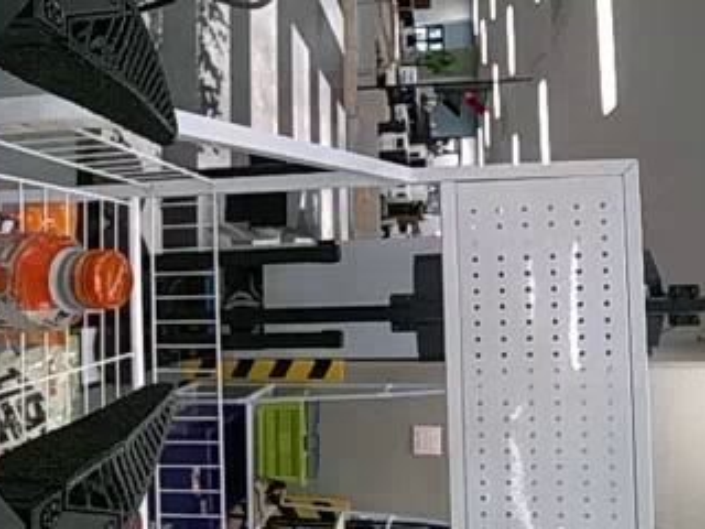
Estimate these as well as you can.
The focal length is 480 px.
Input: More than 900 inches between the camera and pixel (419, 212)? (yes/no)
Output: no
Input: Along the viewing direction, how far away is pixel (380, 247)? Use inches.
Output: 83.8 inches
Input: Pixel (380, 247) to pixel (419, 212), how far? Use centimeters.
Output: 739.5 centimeters
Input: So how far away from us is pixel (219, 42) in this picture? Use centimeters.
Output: 283.5 centimeters
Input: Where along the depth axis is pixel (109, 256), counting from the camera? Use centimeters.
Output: 30.3 centimeters
